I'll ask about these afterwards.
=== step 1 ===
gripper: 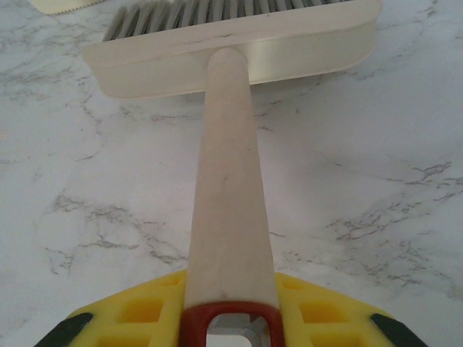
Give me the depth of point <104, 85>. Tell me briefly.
About 16.0 cm.
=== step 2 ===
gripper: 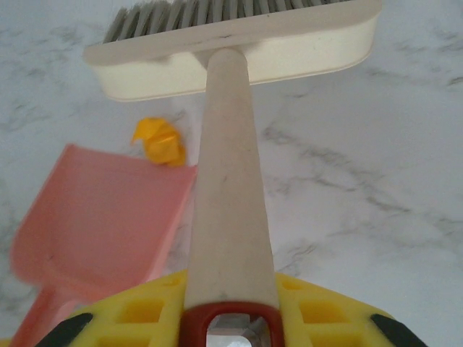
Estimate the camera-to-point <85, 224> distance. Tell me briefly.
About 26.9 cm from the camera.
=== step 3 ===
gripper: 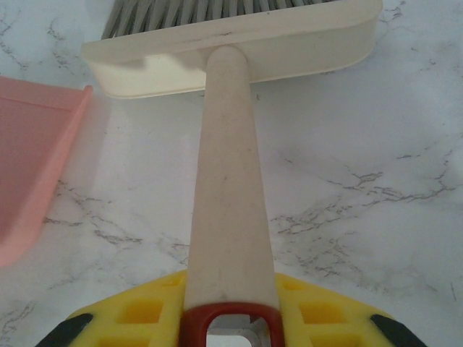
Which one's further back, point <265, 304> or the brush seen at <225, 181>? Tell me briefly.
The brush seen at <225, 181> is further.
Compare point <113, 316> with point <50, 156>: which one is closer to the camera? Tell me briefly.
The closer one is point <113, 316>.
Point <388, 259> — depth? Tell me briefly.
Its depth is about 16.1 cm.
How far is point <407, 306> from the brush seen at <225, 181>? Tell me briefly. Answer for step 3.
Looks like 13.9 cm.
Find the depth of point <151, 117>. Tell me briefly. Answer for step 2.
27.1 cm from the camera.
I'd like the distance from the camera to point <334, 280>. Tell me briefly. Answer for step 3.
Estimated at 16.0 cm.
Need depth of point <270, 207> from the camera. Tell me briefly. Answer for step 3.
Approximately 17.0 cm.
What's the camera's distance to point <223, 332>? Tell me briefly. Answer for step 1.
6.9 cm from the camera.
